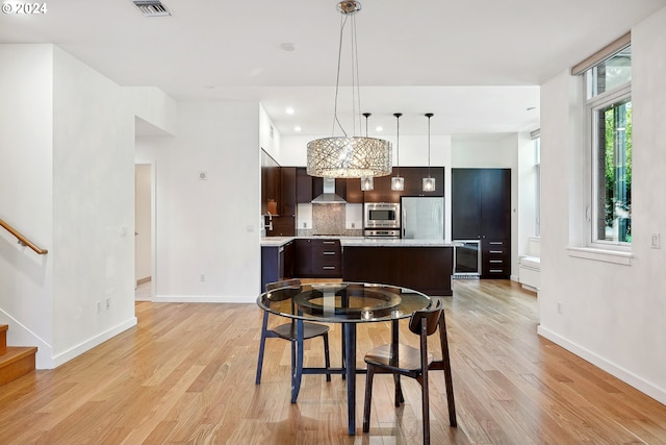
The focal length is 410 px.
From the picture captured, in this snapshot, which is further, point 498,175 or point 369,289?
point 498,175

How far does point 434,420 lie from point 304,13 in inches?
108

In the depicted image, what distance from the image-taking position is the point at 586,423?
2.42 meters

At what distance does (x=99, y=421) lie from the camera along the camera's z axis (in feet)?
8.03

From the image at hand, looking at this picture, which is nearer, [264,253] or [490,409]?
[490,409]

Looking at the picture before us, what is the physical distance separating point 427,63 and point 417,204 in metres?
4.56

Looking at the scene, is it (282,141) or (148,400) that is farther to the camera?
(282,141)

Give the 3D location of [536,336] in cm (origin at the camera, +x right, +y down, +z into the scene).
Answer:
(211, 118, 428)

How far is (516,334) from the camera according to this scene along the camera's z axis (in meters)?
4.34

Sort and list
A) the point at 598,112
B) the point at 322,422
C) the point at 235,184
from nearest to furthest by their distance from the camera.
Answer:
the point at 322,422 → the point at 598,112 → the point at 235,184

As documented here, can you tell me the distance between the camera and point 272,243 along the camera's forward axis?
6082 mm

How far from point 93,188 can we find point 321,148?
2314 millimetres

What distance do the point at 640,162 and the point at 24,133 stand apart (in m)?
4.71

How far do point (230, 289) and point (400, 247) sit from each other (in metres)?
2.62

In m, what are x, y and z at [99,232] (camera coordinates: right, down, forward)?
(-2.28, 0.10, 4.03)

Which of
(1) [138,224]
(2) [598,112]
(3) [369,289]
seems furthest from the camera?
(1) [138,224]

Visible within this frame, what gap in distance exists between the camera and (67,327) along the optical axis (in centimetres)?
351

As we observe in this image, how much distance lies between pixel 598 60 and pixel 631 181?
3.50 ft

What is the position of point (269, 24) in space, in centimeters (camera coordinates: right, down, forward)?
(-46, -143, 298)

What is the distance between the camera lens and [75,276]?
364 cm

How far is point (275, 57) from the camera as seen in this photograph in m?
3.59

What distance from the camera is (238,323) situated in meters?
4.74

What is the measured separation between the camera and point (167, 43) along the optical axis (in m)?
3.27
